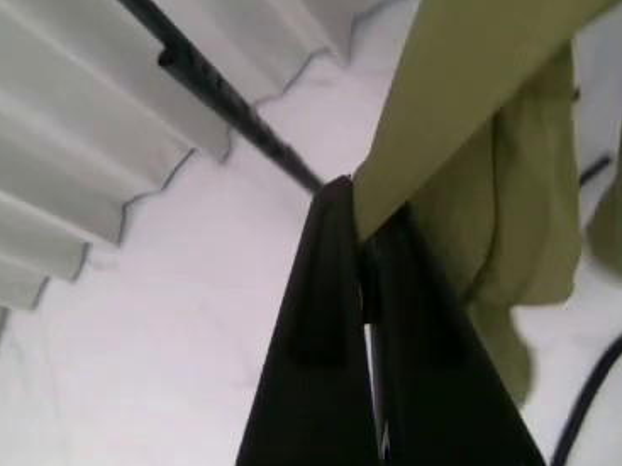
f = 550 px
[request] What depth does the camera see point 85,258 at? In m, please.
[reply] 1.61 meters.
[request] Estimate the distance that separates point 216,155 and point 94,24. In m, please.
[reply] 0.45 meters.
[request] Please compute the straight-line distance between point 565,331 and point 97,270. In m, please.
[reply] 1.22 meters.
